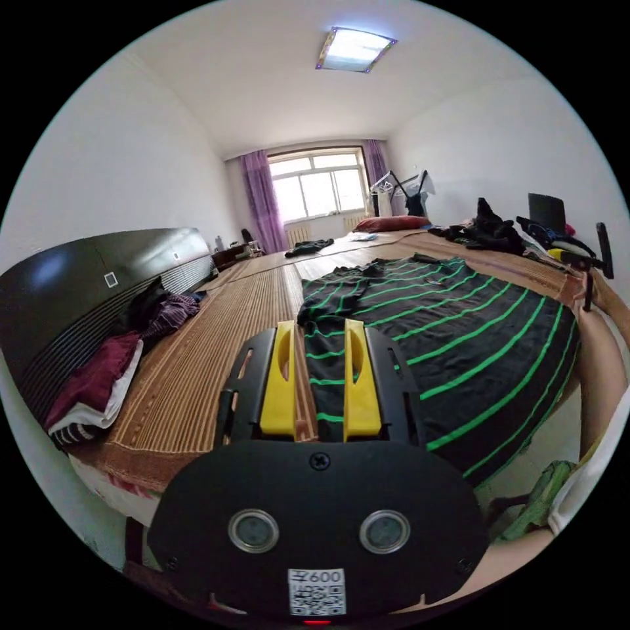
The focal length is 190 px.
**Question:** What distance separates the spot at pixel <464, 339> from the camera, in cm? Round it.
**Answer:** 32 cm or so.

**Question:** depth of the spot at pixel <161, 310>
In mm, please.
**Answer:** It's about 735 mm away.

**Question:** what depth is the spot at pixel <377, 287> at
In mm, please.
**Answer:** I'd say 642 mm.

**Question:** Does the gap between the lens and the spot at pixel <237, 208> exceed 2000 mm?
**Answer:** Yes

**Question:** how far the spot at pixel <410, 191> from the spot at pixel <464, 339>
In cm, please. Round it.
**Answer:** 446 cm

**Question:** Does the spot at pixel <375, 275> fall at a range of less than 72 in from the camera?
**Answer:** Yes

